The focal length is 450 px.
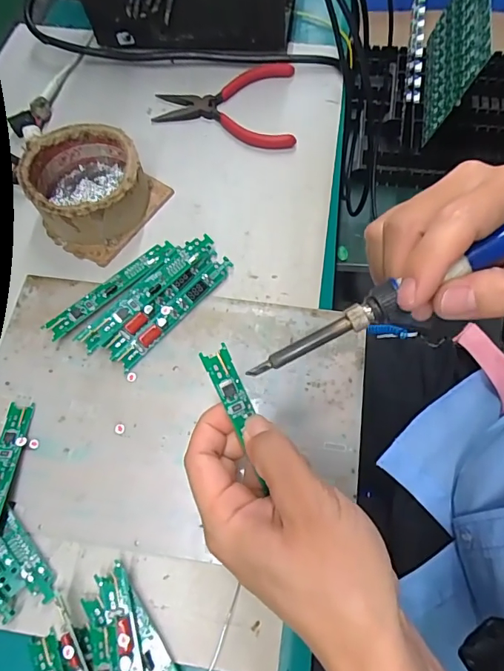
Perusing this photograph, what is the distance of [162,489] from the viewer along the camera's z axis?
278 mm

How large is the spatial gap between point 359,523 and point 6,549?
0.205 meters

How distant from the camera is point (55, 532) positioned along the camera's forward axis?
27.2 cm

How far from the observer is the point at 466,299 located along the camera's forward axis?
0.677 feet

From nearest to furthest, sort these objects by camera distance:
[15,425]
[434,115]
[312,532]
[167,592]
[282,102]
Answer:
[312,532] < [167,592] < [15,425] < [282,102] < [434,115]

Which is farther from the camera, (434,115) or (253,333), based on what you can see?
(434,115)

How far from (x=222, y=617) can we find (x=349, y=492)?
0.332ft

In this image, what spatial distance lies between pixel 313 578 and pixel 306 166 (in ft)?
0.990

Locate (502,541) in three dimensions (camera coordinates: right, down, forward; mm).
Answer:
(185, 153, 332)

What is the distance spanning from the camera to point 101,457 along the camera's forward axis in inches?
11.31

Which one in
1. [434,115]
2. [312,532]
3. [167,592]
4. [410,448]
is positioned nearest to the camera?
[312,532]

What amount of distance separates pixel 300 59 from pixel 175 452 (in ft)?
1.154

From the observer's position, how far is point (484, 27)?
54.5 cm

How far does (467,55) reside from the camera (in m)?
0.570

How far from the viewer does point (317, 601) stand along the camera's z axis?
0.606 ft

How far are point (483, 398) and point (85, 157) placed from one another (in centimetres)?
42.6

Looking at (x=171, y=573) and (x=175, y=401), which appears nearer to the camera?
(x=171, y=573)

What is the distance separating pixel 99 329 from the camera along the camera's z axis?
30.4cm

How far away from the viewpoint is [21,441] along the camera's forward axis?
28.7 cm

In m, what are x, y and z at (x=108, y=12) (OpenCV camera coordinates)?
(-0.126, -0.283, 0.393)

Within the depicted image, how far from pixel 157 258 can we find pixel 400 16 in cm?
111.2

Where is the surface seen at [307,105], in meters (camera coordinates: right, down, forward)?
(0.049, -0.202, 0.395)

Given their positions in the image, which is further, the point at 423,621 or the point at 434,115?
the point at 434,115
